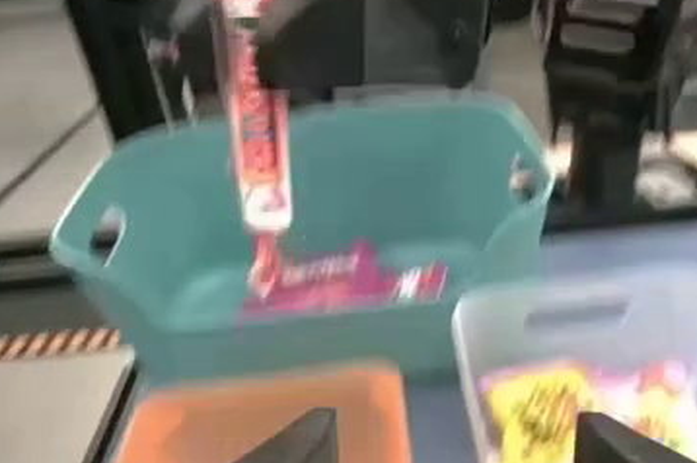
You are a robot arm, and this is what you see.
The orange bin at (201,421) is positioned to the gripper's left.
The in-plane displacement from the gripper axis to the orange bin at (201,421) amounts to 110 millimetres to the left and 97 millimetres down.
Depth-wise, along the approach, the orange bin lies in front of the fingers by 176 millimetres.
